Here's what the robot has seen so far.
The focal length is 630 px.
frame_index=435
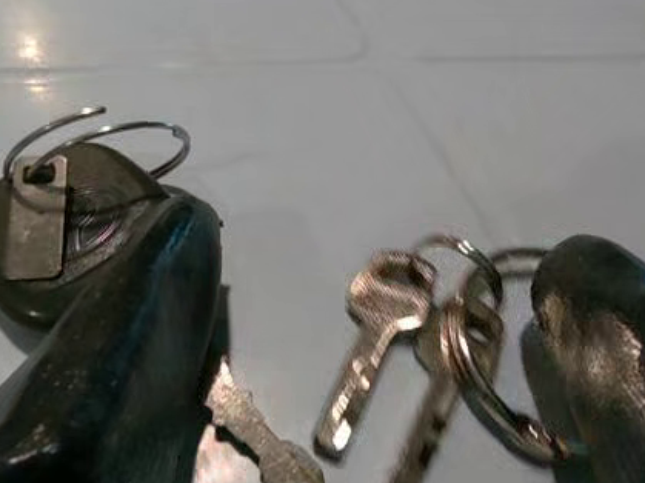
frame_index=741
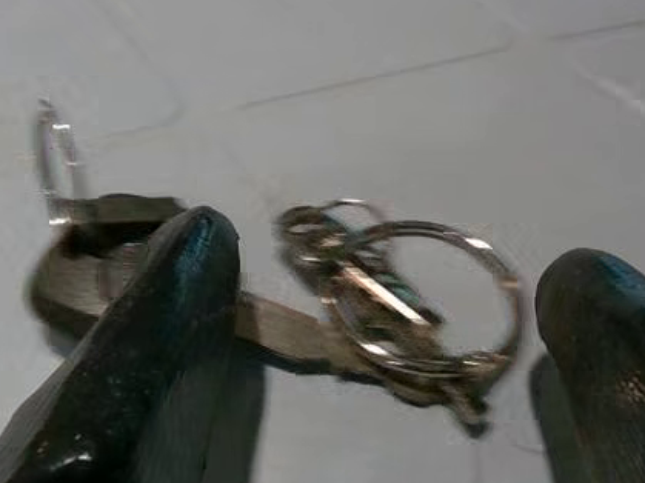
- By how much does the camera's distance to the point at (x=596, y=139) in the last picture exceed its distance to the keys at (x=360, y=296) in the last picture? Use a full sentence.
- Behind the keys at (x=360, y=296) in the last picture, at a greater camera distance, sits the point at (x=596, y=139) in the last picture, by 4.5 cm.
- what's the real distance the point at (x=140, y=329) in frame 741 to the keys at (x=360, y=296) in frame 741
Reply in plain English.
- Straight-line distance, the point at (x=140, y=329) in frame 741 to the keys at (x=360, y=296) in frame 741: 5.5 cm.
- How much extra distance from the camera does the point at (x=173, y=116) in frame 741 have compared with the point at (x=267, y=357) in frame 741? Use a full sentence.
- Compared with the point at (x=267, y=357) in frame 741, the point at (x=173, y=116) in frame 741 is farther from the lens by 4.0 cm.
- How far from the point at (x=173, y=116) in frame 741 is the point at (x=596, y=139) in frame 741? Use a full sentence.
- Going straight from the point at (x=596, y=139) in frame 741 to the point at (x=173, y=116) in frame 741 covers 10.9 cm.
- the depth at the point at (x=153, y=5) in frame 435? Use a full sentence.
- The camera sees the point at (x=153, y=5) in frame 435 at a depth of 17.2 cm.
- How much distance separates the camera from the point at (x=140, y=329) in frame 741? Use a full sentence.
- The z-distance from the camera to the point at (x=140, y=329) in frame 741 is 7.0 cm.
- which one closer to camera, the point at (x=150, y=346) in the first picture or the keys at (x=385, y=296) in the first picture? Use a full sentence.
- Comparing the point at (x=150, y=346) in the first picture and the keys at (x=385, y=296) in the first picture, the smaller distance from the camera belongs to the point at (x=150, y=346) in the first picture.
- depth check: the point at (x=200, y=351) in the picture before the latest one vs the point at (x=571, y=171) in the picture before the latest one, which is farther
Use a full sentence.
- Looking at the point at (x=200, y=351) in the picture before the latest one and the point at (x=571, y=171) in the picture before the latest one, the one further back is the point at (x=571, y=171) in the picture before the latest one.
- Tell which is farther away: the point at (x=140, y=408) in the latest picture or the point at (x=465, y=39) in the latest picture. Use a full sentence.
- Of the point at (x=140, y=408) in the latest picture and the point at (x=465, y=39) in the latest picture, the more remote from the camera is the point at (x=465, y=39) in the latest picture.
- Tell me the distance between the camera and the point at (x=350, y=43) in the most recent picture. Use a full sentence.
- Looking through the camera, the point at (x=350, y=43) in the most recent picture is about 18.0 cm away.
